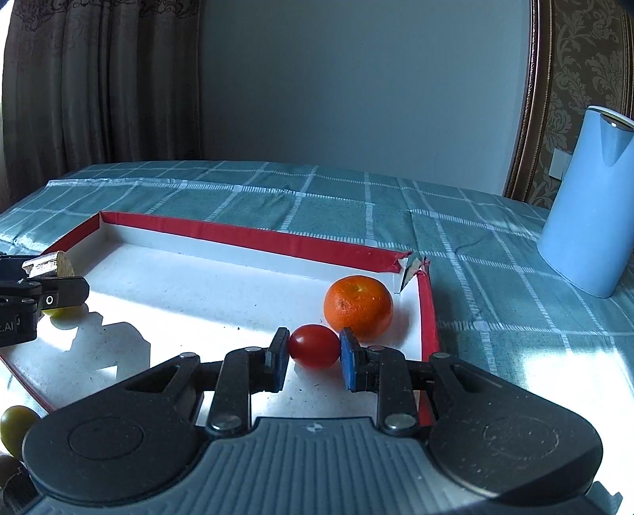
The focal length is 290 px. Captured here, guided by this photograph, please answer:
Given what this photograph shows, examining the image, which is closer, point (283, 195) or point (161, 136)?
point (283, 195)

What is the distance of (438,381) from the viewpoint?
0.247ft

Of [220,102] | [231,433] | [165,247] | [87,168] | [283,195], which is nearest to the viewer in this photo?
[231,433]

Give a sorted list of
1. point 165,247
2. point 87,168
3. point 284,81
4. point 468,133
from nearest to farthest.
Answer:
point 165,247
point 87,168
point 468,133
point 284,81

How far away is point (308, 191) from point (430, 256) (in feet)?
0.656

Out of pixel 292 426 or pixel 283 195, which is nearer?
pixel 292 426

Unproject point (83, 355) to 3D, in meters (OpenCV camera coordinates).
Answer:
(-0.155, 0.062, 0.149)

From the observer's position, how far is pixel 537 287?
0.828 feet

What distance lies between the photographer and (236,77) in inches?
38.34

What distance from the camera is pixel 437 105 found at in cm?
78.2

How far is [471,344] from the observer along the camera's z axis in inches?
7.33

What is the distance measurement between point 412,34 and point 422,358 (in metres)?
0.974

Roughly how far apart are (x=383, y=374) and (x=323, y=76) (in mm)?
1041

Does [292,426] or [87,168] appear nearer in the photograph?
[292,426]

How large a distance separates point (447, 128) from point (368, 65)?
0.326m

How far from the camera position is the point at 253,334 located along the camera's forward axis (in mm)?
188

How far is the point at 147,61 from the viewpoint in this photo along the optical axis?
79.3cm

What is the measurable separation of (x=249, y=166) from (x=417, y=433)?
50.5cm

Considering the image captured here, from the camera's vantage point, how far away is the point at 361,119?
0.906m

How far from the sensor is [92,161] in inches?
27.36

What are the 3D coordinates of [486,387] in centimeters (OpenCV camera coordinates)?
(4.9, 3.5, 6.9)

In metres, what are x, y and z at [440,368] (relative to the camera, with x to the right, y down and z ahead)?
(0.039, 0.032, 0.082)

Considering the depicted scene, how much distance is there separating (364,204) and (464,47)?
2.480ft
